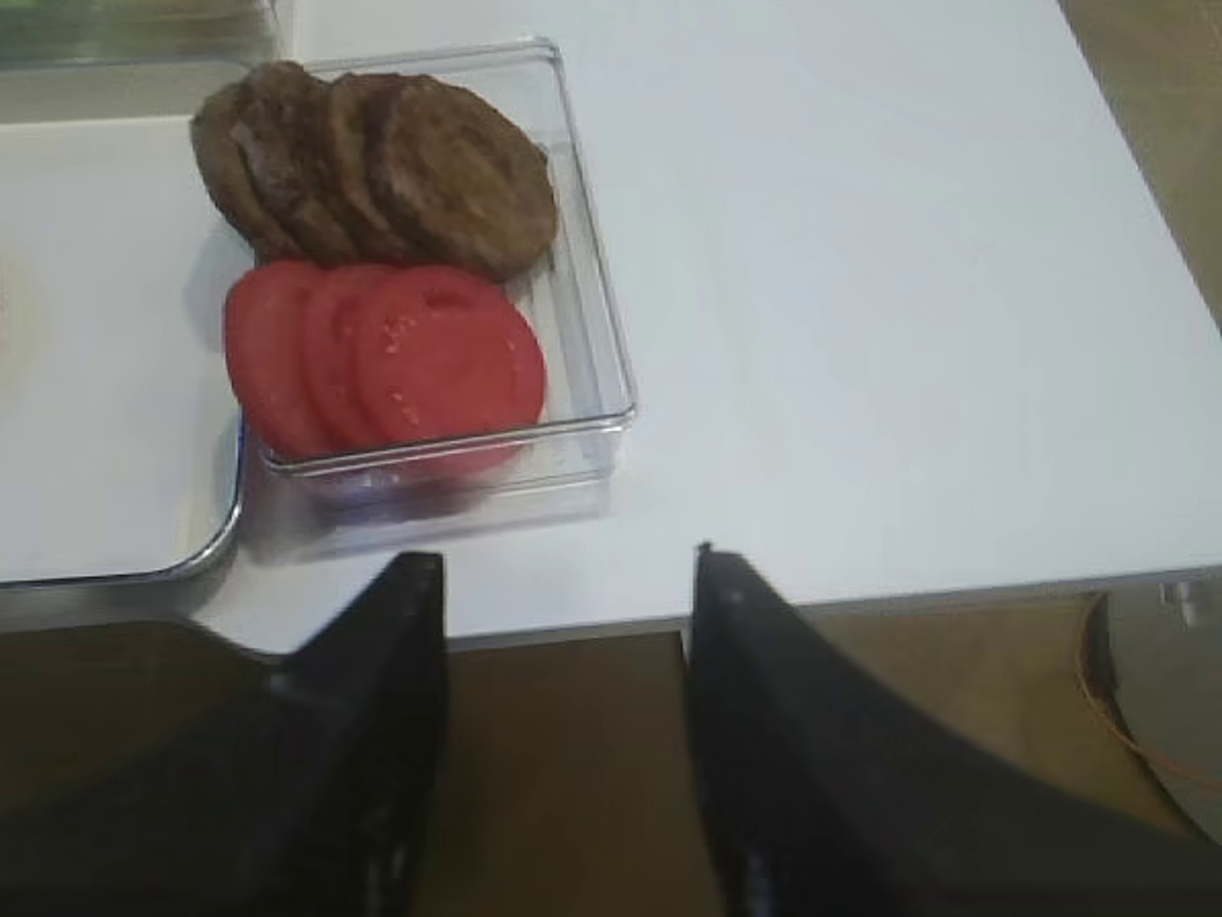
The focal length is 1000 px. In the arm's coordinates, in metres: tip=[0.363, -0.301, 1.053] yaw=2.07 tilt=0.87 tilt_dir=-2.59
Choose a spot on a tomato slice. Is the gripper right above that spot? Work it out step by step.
Tomato slice: pixel (267, 302)
Spot straight below the gripper: (608, 832)
Gap right in the image ~ -0.115 m
Gap up in the image ~ 0.167 m
Image right, in the arm's axes = (cos(yaw), sin(yaw)) = (cos(2.07), sin(2.07)) = (-0.479, 0.878)
Image up, in the arm's axes = (-sin(yaw), cos(yaw)) = (-0.878, -0.479)
Move = gap right * image right + gap up * image up = -0.115 * (-0.479, 0.878) + 0.167 * (-0.878, -0.479) = (-0.092, -0.181) m
Goal = tip + move = (0.363, -0.301) + (-0.092, -0.181) = (0.271, -0.482) m
Distance to move = sqrt((-0.092)**2 + (-0.181)**2) = 0.203 m
Lined up (within 0.02 m)? 0.203 >= 0.02, so no
